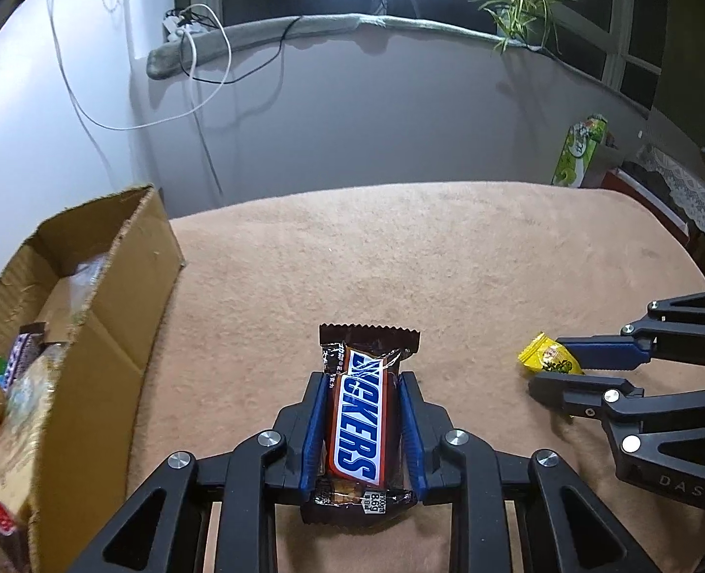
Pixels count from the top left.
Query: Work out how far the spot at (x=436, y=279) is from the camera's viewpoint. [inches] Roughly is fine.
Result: 7 in
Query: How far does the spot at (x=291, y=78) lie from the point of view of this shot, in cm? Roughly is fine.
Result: 49 cm
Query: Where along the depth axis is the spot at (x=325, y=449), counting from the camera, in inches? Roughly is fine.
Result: 4 in
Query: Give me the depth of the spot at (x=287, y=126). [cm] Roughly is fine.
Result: 57 cm
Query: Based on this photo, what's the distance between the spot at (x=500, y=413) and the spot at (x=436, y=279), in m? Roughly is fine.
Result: 0.09 m
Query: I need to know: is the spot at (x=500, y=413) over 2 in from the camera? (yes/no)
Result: yes
